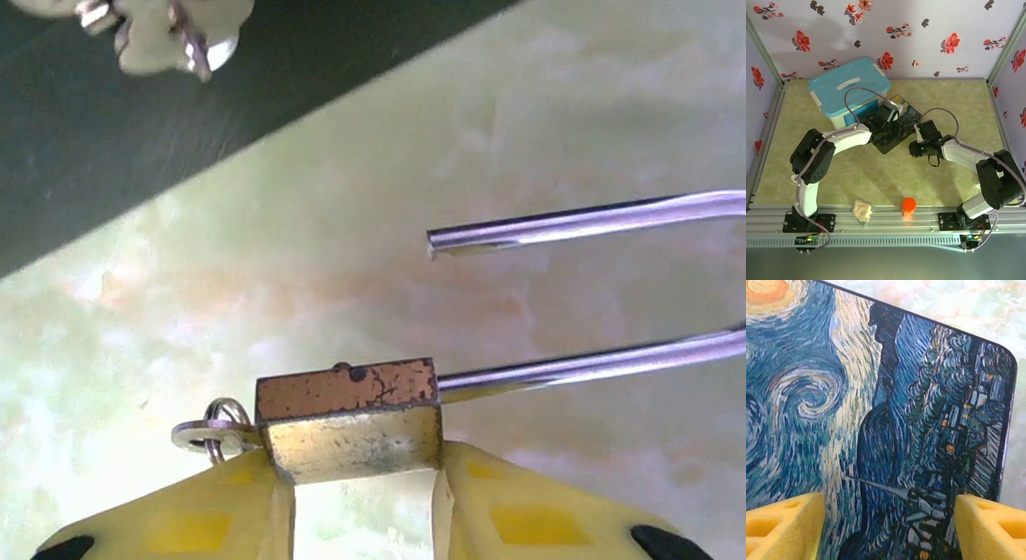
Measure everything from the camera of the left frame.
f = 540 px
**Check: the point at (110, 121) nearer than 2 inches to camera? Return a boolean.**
false

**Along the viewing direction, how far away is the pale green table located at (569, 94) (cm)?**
About 12.5 centimetres.

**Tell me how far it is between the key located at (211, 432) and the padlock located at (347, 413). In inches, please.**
Around 1.1 inches.

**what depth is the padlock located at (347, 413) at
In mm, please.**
The camera is 78 millimetres from the padlock located at (347, 413).

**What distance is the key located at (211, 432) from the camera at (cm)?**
Its depth is about 9.1 centimetres.

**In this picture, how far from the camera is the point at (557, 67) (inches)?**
Looks like 4.9 inches.

